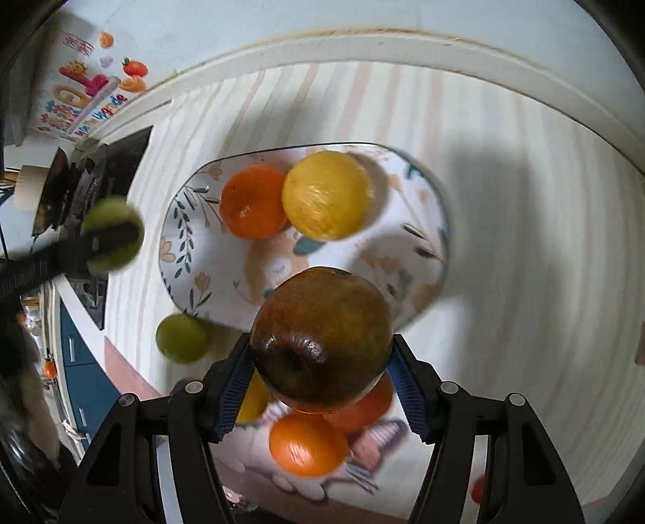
Prompt: After applying np.flipud to the image, which would appear higher, the brown-red apple or the yellow fruit at (326, 195)?
Response: The brown-red apple.

Prompt: Would a camera move just long enough to touch the yellow fruit at (326, 195) be too short to touch the brown-red apple?
Response: No.

